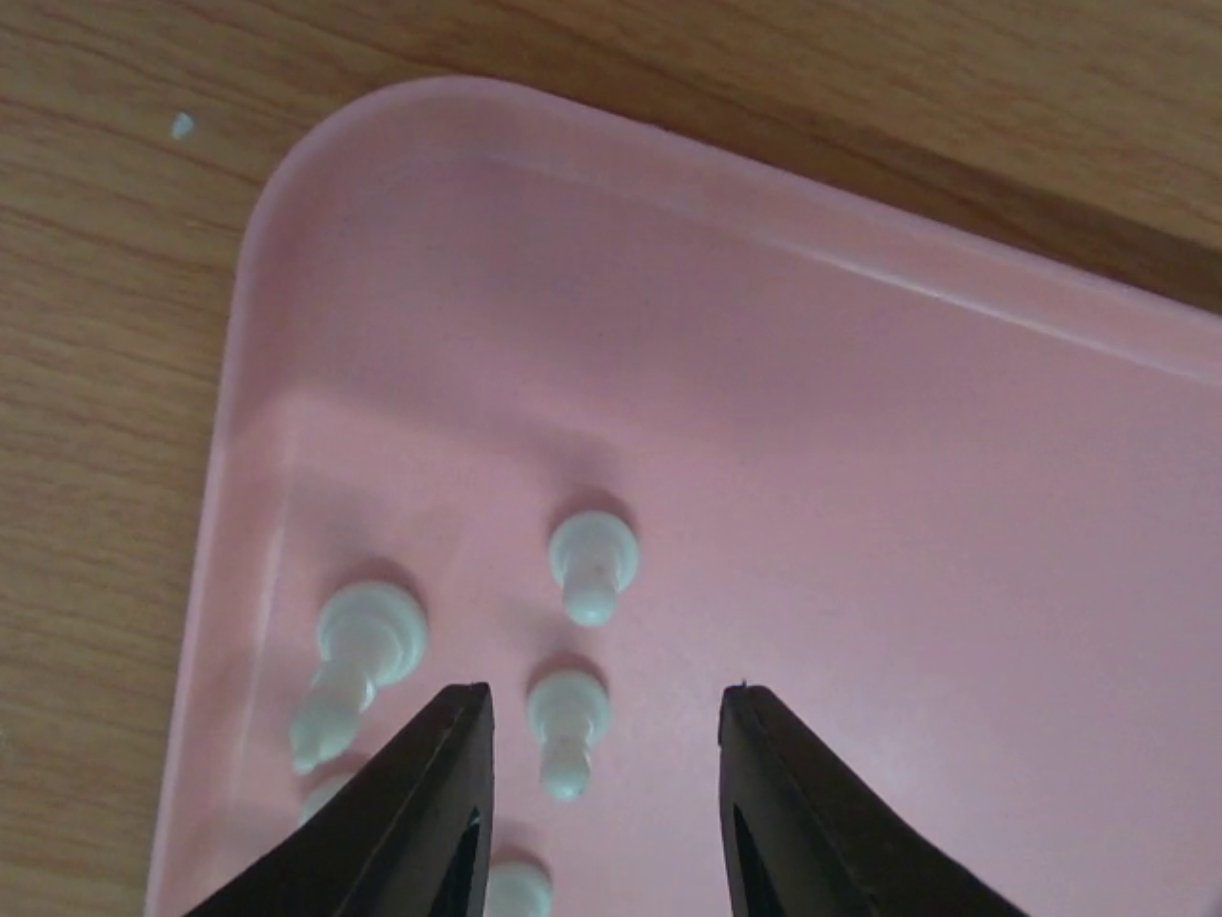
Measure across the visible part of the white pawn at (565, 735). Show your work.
Physical size ~ 1.3 cm
Endpoints: (535, 735), (604, 735)
Size in pixels = 604 - 535 = 69 px
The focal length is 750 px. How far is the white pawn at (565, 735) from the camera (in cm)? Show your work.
Depth = focal length * physical size / size in pixels = 750 * 1.3 / 69 = 14.1 cm
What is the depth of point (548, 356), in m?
0.124
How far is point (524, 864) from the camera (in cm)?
15.4
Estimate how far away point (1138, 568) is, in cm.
13.6
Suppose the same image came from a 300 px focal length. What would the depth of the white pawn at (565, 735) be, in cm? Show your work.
Depth = focal length * physical size / size in pixels = 300 * 1.3 / 69 = 5.7 cm
